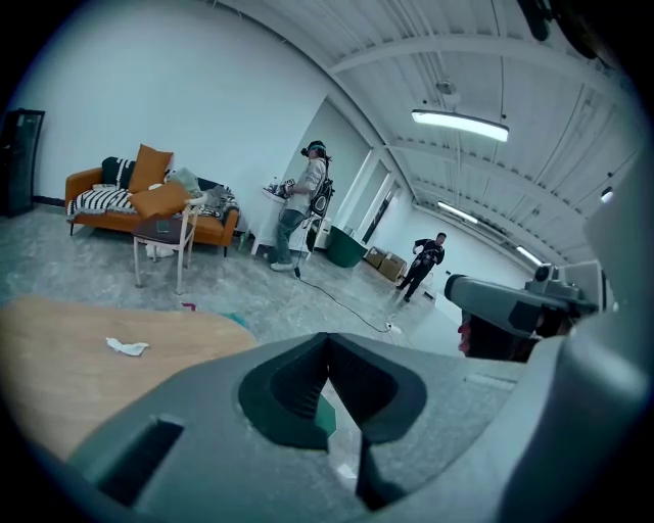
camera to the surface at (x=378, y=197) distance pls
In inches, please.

152.5 in.

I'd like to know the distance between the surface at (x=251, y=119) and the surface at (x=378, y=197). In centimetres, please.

338.9 cm.

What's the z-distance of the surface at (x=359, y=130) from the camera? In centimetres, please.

236.0 cm.

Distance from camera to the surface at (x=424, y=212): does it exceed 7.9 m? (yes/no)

No.

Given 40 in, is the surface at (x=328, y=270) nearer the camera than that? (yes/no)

No.

